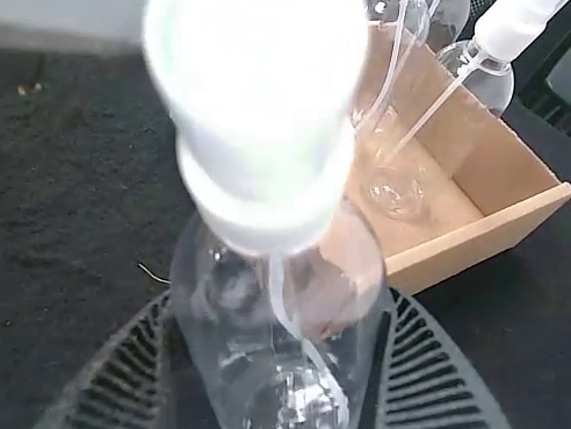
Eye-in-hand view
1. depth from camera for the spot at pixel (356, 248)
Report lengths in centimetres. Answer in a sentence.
The distance from the camera to the spot at pixel (356, 248) is 10.6 centimetres.
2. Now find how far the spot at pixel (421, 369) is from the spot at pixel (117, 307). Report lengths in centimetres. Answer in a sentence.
The estimated distance from the spot at pixel (421, 369) to the spot at pixel (117, 307) is 15.7 centimetres.
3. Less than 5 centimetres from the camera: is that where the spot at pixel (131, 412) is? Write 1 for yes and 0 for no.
0
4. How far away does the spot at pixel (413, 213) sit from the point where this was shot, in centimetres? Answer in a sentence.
The distance from the camera to the spot at pixel (413, 213) is 29.8 centimetres.
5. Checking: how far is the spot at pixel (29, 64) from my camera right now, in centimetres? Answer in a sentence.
The distance between the lens and the spot at pixel (29, 64) is 10.9 centimetres.
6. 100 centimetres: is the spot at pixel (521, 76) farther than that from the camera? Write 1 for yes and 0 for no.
0
